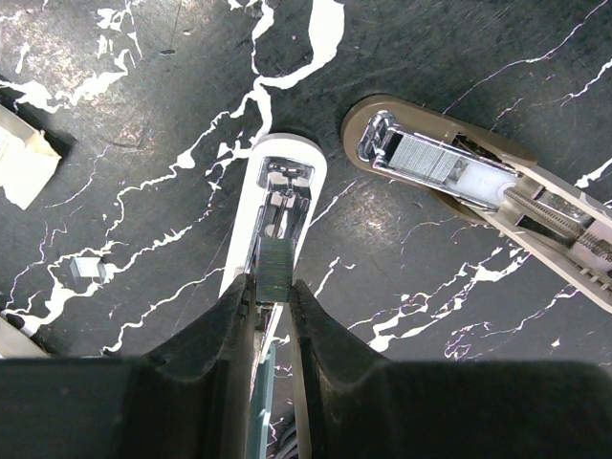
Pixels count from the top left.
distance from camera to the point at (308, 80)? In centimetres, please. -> 14.6
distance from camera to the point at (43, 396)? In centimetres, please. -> 3.0
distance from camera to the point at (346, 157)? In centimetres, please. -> 16.3
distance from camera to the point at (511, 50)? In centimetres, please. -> 14.6
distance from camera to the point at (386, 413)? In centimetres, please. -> 3.2
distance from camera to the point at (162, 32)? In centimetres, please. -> 13.3
